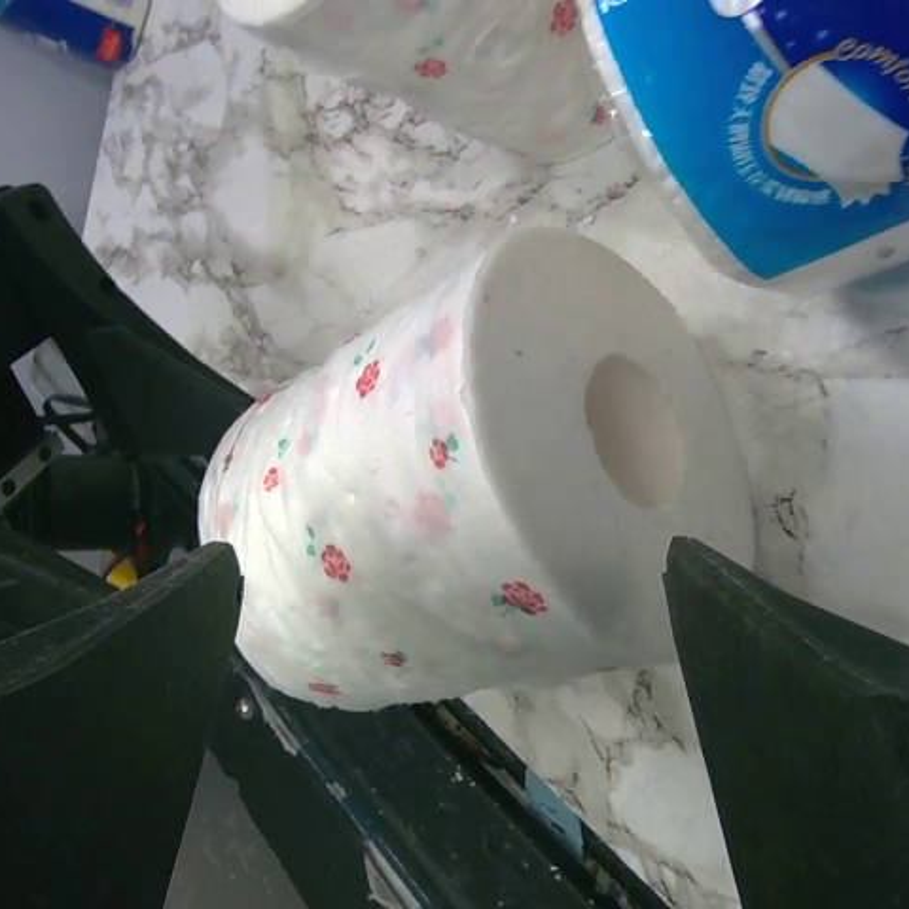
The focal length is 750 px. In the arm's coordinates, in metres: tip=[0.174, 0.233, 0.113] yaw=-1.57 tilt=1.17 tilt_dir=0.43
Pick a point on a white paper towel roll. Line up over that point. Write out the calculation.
White paper towel roll: pixel (451, 510)
Going straight down, the gripper lands at: (450, 556)
Gap right in the picture ~ 0.010 m
Gap up in the picture ~ 0.008 m
Picture right, in the arm's axes = (cos(yaw), sin(yaw)) = (cos(-1.57), sin(-1.57)) = (0.001, -1.000)
Picture up, in the arm's axes = (-sin(yaw), cos(yaw)) = (1.000, 0.001)
Move = gap right * picture right + gap up * picture up = 0.010 * (0.001, -1.000) + 0.008 * (1.000, 0.001) = (0.008, -0.010) m
Goal = tip + move = (0.174, 0.233) + (0.008, -0.010) = (0.182, 0.223) m
Distance to move = sqrt(0.008**2 + (-0.010)**2) = 0.013 m
Lined up before moving (within 0.02 m)? 0.013 < 0.02, so yes
